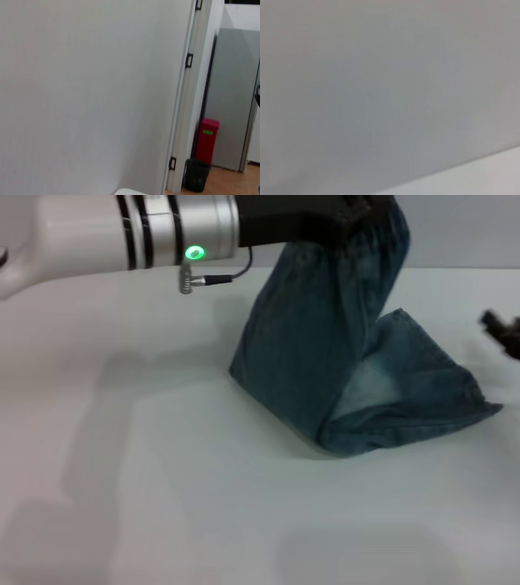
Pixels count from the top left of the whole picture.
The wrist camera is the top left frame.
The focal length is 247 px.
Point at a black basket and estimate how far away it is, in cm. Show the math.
Position in the image: (197, 179)
Endpoints: (185, 172), (205, 179)
Size in the image = √((205 - 185)² + (179 - 172)²) = 21 px
True size ≈ 17.1 cm
Distance from the camera = focal length · true size / size in the image = 247 · 17.1 / 21 = 201.1 cm
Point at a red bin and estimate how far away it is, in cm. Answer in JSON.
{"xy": [207, 140], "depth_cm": 253.0}
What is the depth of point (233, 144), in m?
2.638
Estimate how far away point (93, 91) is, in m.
0.481
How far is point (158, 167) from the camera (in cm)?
112.3
